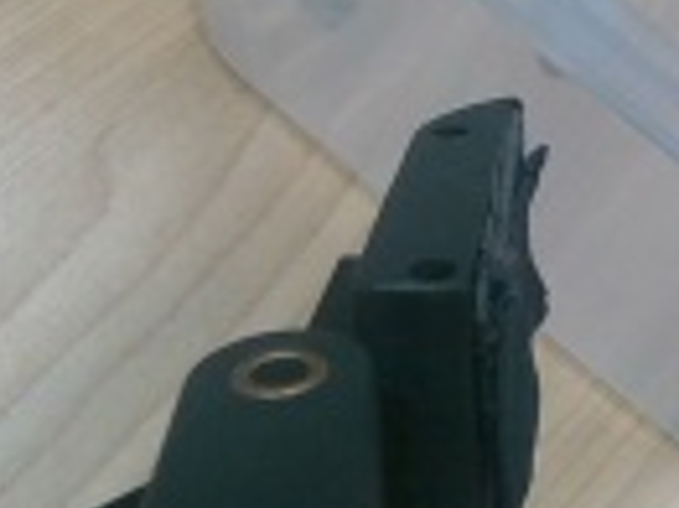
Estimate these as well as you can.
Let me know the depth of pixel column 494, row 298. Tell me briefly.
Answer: Around 8.7 cm.
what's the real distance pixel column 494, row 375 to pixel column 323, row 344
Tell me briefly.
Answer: They're about 1.3 cm apart.
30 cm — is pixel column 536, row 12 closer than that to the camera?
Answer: Yes.
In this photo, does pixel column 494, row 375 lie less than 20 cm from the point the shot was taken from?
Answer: Yes.
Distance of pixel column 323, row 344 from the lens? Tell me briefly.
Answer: 8.0 cm.
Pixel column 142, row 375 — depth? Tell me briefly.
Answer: Approximately 22.6 cm.
